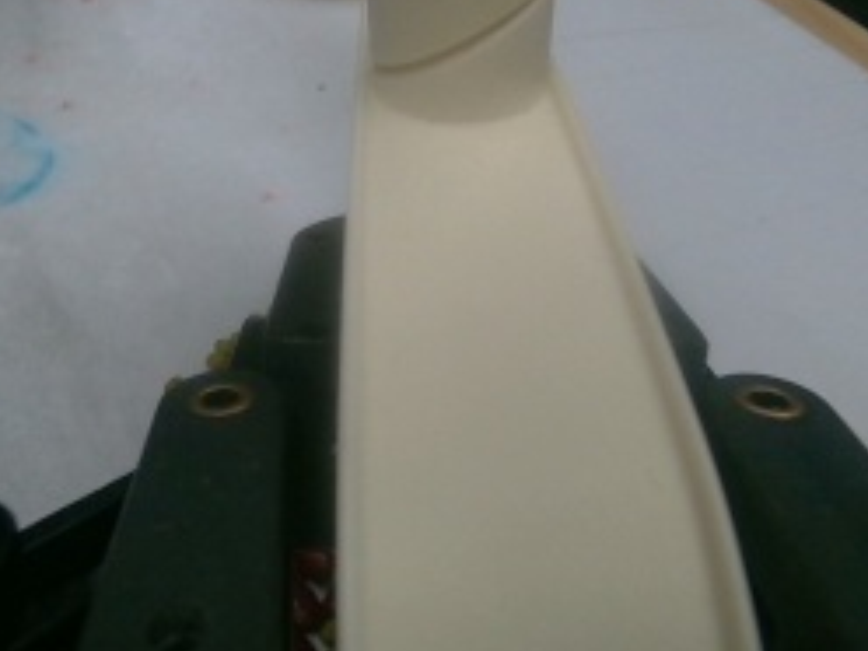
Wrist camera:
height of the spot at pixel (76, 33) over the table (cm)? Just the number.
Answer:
0.0
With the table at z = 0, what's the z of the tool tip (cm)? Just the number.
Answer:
6.9
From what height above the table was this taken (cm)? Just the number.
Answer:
15.0
